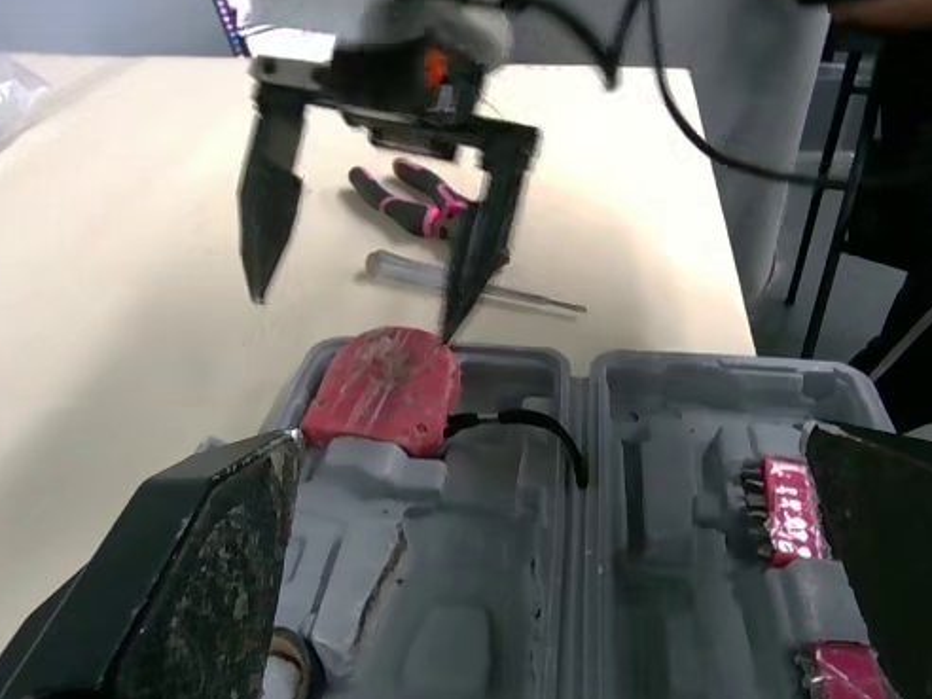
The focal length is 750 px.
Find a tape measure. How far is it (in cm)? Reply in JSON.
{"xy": [383, 391], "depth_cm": 31.1}
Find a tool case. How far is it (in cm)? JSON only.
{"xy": [449, 681], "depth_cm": 21.8}
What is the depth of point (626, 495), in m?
0.270
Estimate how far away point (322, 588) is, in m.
0.246
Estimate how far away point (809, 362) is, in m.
0.323
